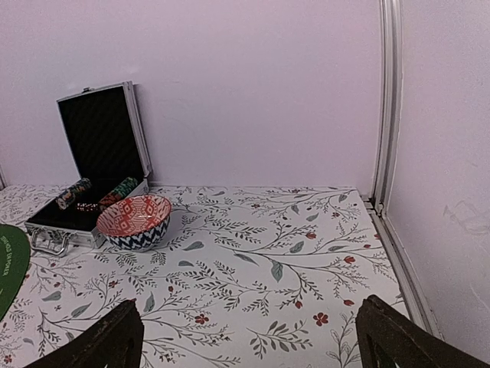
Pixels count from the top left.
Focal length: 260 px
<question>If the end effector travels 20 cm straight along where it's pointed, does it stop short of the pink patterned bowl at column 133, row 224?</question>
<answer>yes</answer>
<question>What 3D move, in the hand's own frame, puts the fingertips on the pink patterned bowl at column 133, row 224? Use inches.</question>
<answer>7.2 to the left, 5.6 down and 10.5 forward</answer>
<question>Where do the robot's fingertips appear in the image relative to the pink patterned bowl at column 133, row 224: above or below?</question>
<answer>below</answer>
